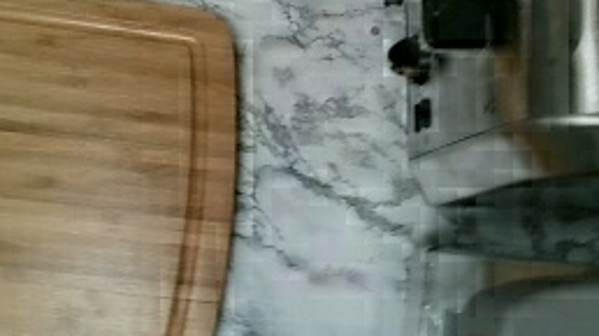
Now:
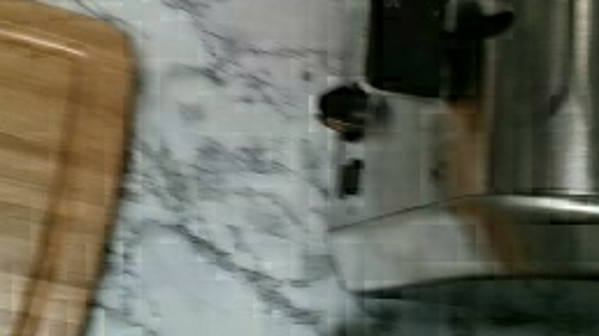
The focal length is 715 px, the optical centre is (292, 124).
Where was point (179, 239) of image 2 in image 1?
[290, 178]
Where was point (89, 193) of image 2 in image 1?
[218, 150]
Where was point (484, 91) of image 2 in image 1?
[519, 39]
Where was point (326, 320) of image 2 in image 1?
[417, 230]
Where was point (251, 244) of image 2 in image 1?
[348, 176]
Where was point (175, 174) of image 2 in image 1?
[279, 127]
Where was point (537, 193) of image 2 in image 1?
[566, 114]
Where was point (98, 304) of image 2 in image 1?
[237, 234]
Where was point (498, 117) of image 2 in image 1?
[531, 59]
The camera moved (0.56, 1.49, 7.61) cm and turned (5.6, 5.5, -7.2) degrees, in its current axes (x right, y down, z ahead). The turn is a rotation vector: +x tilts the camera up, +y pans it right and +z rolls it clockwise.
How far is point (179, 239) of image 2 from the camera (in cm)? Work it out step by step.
In image 1: (290, 178)
Lens distortion: small
Corrected for the turn = (290, 178) rotated by (-5.6, -5.5, 7.2) degrees = (209, 244)
Parallax in x = 209 − 179 = 30 px
Pixels from centre = 209 − 292 = -83 px
Depth = (focal length × move right − pixels from centre × move ahead) ÷ parallax = (715 × 0.56 − (-83) × 7.61) ÷ 30 = (400.4 − (-631.63)) ÷ 30 = 1032.03 ÷ 30 = 34.4 cm
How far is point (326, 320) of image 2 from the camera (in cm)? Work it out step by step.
In image 1: (417, 230)
Lens distortion: small
Corrected for the turn = (417, 230) rotated by (-5.6, -5.5, 7.2) degrees = (330, 312)
Parallax in y = 312 − 320 = -8 px, too small to triangulate
Depth by eye ≈ 35.3 cm
